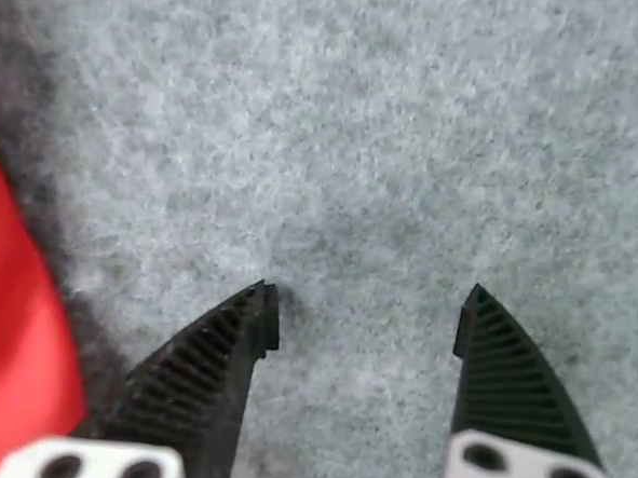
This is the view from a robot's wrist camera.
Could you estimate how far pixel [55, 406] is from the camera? 11.5 centimetres.
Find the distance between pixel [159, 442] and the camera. 8.1 centimetres.
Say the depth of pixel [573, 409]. 8.7 centimetres.
